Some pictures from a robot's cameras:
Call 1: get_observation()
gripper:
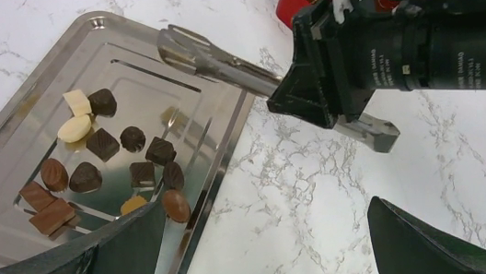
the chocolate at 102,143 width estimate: 32 mm
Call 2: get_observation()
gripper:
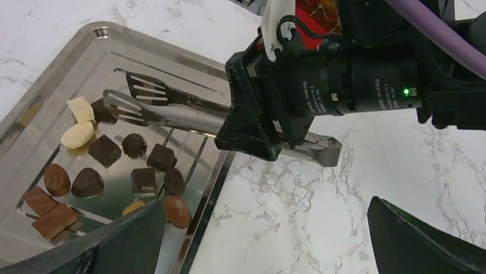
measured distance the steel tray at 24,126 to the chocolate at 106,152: 106 mm
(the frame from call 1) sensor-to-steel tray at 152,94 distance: 464 mm
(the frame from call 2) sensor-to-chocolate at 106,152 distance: 410 mm
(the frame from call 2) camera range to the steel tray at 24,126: 417 mm
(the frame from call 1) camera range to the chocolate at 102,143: 403 mm
